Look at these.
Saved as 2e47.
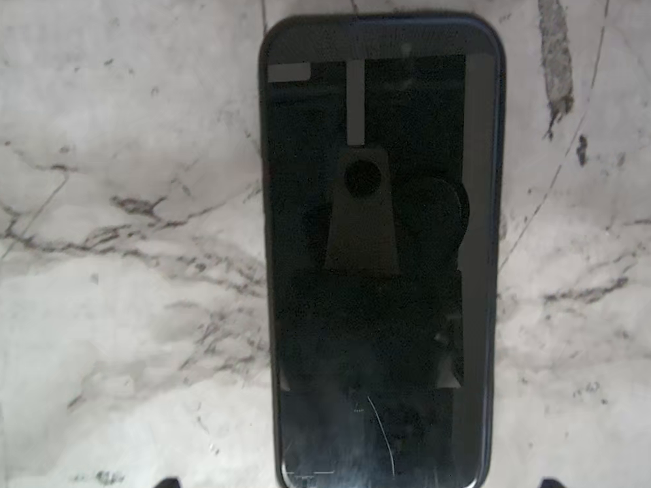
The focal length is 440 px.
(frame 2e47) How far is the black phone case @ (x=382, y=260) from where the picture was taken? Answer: roughly 14.2cm
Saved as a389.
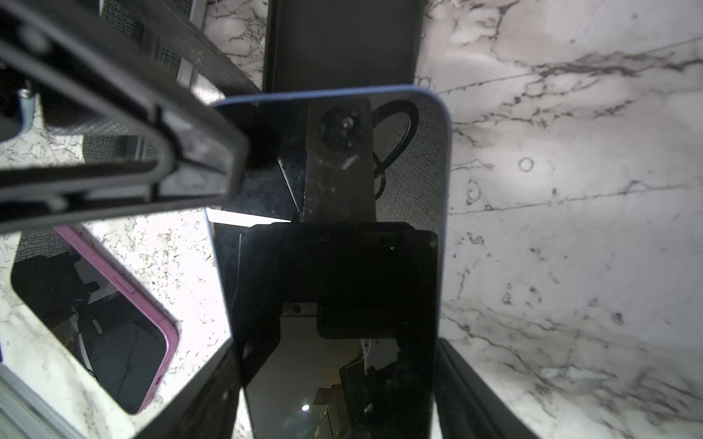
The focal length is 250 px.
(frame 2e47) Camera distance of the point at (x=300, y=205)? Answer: roughly 14.2cm
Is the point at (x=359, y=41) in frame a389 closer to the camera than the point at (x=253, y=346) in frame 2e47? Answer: yes
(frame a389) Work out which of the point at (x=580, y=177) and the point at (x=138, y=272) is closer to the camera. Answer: the point at (x=580, y=177)
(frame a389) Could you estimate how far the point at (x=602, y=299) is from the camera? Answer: roughly 10.5cm
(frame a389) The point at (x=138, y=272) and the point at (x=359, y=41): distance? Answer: roughly 19.0cm
